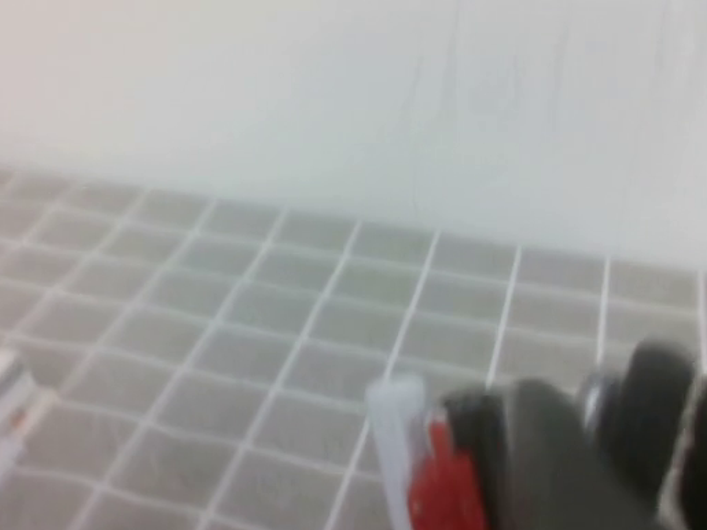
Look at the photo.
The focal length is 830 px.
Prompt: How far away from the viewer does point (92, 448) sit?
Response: 386 mm

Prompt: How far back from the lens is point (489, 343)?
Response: 450 mm

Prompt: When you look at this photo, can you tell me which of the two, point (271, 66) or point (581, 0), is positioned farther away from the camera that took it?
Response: point (271, 66)

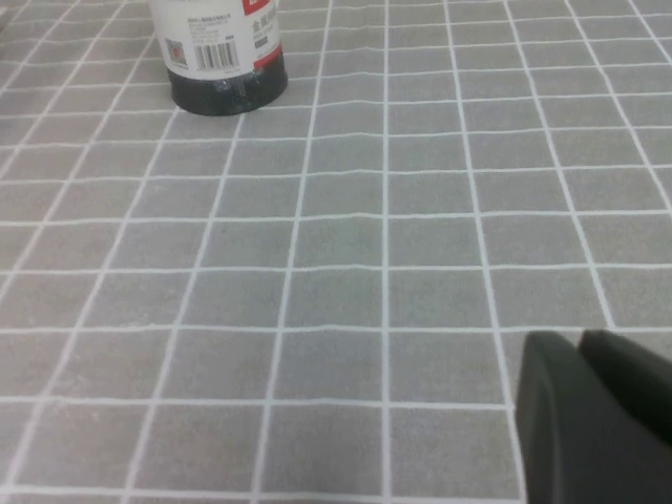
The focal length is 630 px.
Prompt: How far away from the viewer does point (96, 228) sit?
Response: 357 mm

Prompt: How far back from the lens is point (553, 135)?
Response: 382 mm

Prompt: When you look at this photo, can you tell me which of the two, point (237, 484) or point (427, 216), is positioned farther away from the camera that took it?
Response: point (427, 216)

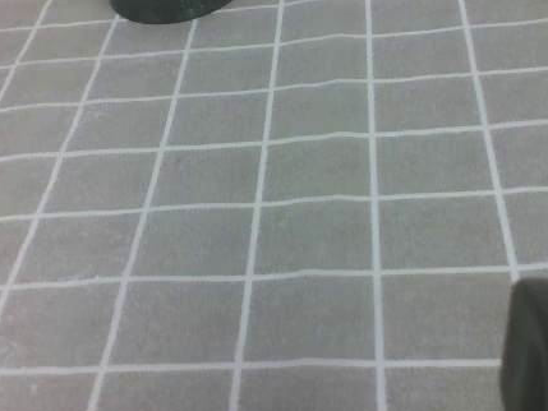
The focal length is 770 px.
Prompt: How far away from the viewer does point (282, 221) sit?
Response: 312 mm

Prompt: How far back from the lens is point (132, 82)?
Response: 399 mm

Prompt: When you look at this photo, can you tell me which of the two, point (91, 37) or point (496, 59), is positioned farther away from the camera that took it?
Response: point (91, 37)

